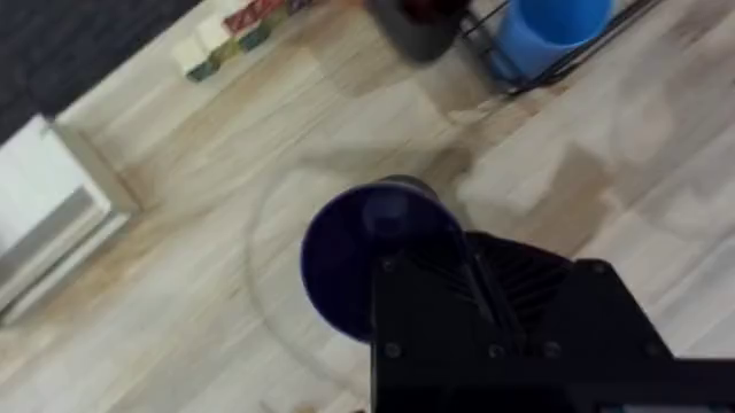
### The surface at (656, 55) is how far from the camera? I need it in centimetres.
About 44.1 centimetres from the camera.

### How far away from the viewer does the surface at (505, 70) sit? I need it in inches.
The depth is 16.1 inches.

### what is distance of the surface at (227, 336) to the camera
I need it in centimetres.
It's about 42.9 centimetres away.

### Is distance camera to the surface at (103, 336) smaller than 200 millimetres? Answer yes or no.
No

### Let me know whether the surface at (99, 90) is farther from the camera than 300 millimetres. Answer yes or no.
Yes

